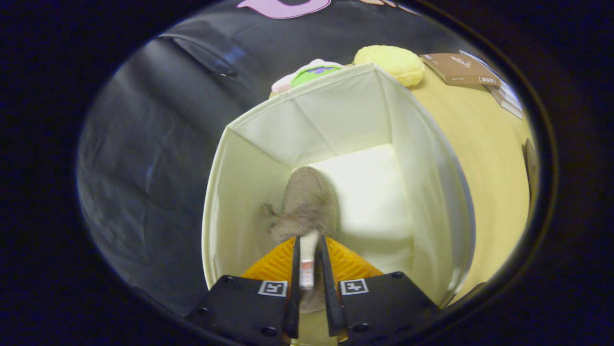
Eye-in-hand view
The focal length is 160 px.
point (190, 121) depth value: 42.4 centimetres
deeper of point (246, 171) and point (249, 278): point (246, 171)
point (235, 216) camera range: 15.2 centimetres
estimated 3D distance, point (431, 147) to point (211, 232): 19.7 centimetres
